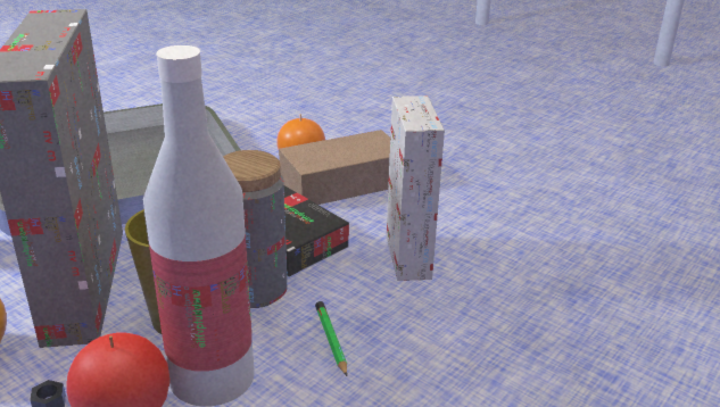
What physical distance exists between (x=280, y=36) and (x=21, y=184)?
3.159 feet

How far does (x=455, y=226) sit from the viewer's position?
0.906 metres

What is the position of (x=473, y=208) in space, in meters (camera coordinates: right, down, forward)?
(0.141, 0.006, 0.944)

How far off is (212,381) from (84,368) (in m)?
0.104

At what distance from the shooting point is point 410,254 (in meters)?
0.792

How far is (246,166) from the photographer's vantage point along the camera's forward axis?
70.6cm

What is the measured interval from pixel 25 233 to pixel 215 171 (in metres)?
0.203

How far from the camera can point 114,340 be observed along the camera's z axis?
1.982ft

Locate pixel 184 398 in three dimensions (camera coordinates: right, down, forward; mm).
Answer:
(-150, 167, 646)

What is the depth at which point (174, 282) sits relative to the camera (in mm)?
582

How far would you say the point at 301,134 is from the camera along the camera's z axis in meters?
0.999

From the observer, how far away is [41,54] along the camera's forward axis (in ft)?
2.063

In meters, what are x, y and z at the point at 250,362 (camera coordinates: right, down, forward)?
(-0.095, 0.138, 0.660)

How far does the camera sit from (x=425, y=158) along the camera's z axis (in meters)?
0.738

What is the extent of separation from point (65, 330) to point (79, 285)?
0.174ft

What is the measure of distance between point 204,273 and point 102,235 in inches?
9.07

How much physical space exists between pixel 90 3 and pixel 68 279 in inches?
47.71

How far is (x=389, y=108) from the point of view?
1.212 meters
